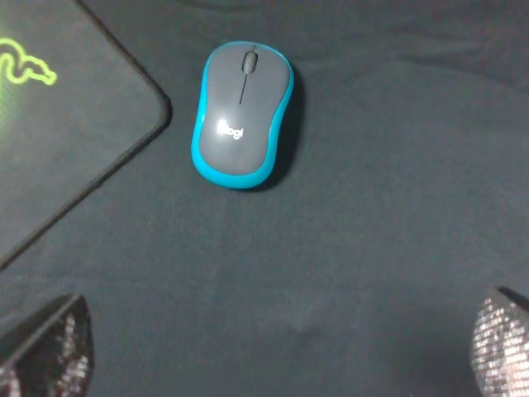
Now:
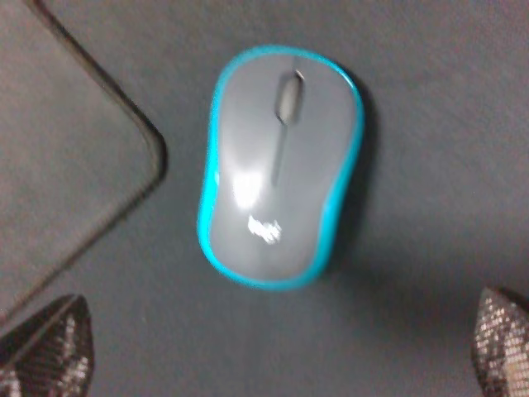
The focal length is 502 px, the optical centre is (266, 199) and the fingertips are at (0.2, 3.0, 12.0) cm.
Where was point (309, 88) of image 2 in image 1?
[261, 59]
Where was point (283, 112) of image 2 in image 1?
[245, 67]
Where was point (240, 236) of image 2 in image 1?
[218, 137]
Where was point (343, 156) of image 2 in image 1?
[282, 96]
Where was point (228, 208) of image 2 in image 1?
[211, 122]
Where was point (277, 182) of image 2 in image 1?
[241, 102]
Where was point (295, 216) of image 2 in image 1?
[253, 125]
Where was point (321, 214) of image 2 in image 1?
[270, 128]
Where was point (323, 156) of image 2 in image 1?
[270, 93]
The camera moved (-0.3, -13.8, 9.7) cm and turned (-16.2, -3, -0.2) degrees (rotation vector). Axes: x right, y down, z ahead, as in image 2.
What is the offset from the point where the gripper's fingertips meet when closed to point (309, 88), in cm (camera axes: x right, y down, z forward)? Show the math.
Same point in image 1: (261, 59)
Lens distortion: small
Corrected for the turn = (261, 59) rotated by (16.2, 3, 0.2) degrees = (289, -112)
Parallax in y = -112 - 88 = -200 px
Pixels from centre = -112 - 199 = -311 px
Depth = (focal length * move down - pixels from centre * move ahead) / parallax = (502 * (-13.8) - (-311) * 9.7) / (-200) = (-6927.6 - (-3016.7)) / (-200) = -3910.9 / (-200) = 19.6 cm
Right of the camera = (x - centre x) * depth / focal length = (309 - 266) * 19.6 / 502 = 1.7 cm
Down from the camera = (y - centre y) * depth / focal length = (88 - 199) * 19.6 / 502 = -4.3 cm
From the fingertips = (right, down, depth) - fingertips = (1.7, -4.3, 19.6) - (0.2, 3.0, 12.0) = (1.5, -7.3, 7.6) cm
Between the fingers? no
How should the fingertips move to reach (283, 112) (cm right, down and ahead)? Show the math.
Same point in image 1: (245, 67)
Lens distortion: small
Corrected for the turn = (245, 67) rotated by (16.2, 3, 0.2) degrees = (271, -102)
Parallax in y = -102 - 112 = -214 px
Pixels from centre = -102 - 199 = -301 px
Depth = (focal length * move down - pixels from centre * move ahead) / parallax = (502 * (-13.8) - (-301) * 9.7) / (-214) = (-6927.6 - (-2919.7)) / (-214) = -4007.9 / (-214) = 18.7 cm
Right of the camera = (x - centre x) * depth / focal length = (283 - 266) * 18.7 / 502 = 0.6 cm
Down from the camera = (y - centre y) * depth / focal length = (112 - 199) * 18.7 / 502 = -3.2 cm
From the fingertips = (right, down, depth) - fingertips = (0.6, -3.2, 18.7) - (0.2, 3.0, 12.0) = (0.4, -6.2, 6.7) cm
Between the fingers? no
